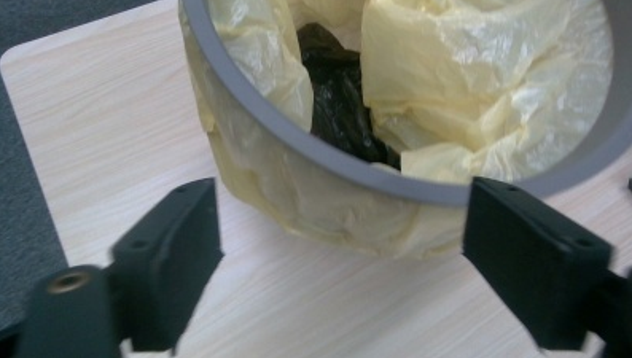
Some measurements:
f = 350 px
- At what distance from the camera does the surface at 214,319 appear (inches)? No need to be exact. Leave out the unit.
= 13
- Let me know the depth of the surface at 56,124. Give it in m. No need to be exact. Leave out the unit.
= 0.36
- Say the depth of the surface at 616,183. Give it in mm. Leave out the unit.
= 428
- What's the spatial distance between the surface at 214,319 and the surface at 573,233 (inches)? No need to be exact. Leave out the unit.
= 13
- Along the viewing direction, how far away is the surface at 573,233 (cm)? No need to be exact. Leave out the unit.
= 7
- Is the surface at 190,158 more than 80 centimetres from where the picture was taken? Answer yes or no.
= No.
